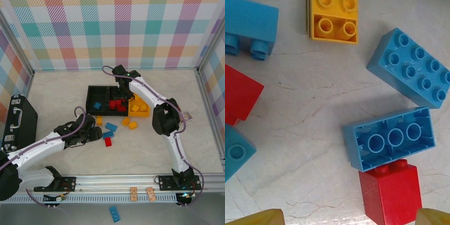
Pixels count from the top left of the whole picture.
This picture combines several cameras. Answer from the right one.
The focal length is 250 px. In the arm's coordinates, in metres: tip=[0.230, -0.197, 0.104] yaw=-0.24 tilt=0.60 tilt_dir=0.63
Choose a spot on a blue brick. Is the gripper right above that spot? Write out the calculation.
Blue brick: pixel (389, 139)
Going straight down, the gripper lands at: (298, 179)
Gap right in the image ~ 0.063 m
Gap up in the image ~ 0.028 m
Image right, in the arm's axes = (cos(yaw), sin(yaw)) = (cos(-0.24), sin(-0.24)) = (0.971, -0.238)
Image up, in the arm's axes = (-sin(yaw), cos(yaw)) = (0.238, 0.971)
Move = gap right * image right + gap up * image up = 0.063 * (0.971, -0.238) + 0.028 * (0.238, 0.971) = (0.068, 0.012) m
Goal = tip + move = (0.230, -0.197) + (0.068, 0.012) = (0.298, -0.185) m
Length of the move = sqrt(0.068**2 + 0.012**2) = 0.069 m
Lined up (within 0.02 m)? 0.069 >= 0.02, so no
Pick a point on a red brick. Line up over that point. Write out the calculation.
Red brick: pixel (390, 194)
Going straight down, the gripper lands at: (298, 179)
Gap right in the image ~ 0.055 m
Gap up in the image ~ -0.008 m
Image right, in the arm's axes = (cos(yaw), sin(yaw)) = (cos(-0.24), sin(-0.24)) = (0.971, -0.238)
Image up, in the arm's axes = (-sin(yaw), cos(yaw)) = (0.238, 0.971)
Move = gap right * image right + gap up * image up = 0.055 * (0.971, -0.238) + (-0.008) * (0.238, 0.971) = (0.052, -0.021) m
Goal = tip + move = (0.230, -0.197) + (0.052, -0.021) = (0.282, -0.218) m
Length of the move = sqrt(0.052**2 + (-0.021)**2) = 0.056 m
Lined up already (within 0.02 m)? 0.056 >= 0.02, so no
